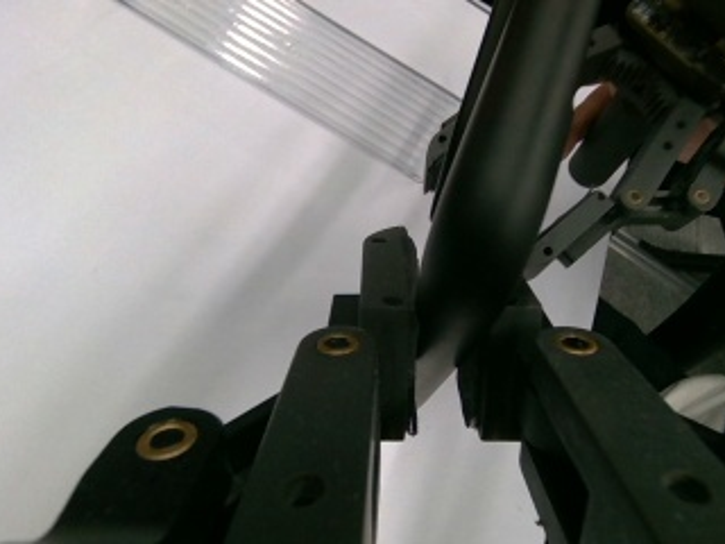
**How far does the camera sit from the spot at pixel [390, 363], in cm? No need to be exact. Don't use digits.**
Eight centimetres.

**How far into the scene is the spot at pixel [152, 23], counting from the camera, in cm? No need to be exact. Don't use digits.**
Thirty-three centimetres.

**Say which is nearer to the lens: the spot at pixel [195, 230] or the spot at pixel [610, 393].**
The spot at pixel [610, 393].

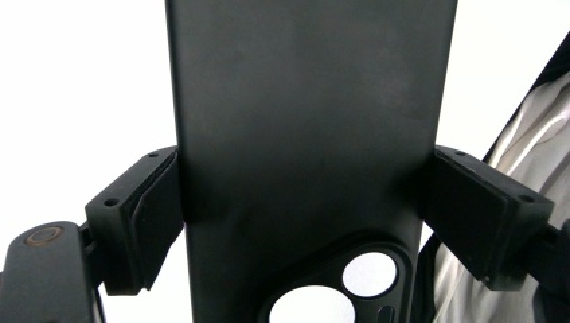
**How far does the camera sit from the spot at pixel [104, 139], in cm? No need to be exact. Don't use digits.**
Seventeen centimetres.

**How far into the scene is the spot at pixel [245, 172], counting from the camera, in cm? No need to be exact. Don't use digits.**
Eight centimetres.

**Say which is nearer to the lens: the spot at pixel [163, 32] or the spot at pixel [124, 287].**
The spot at pixel [124, 287].

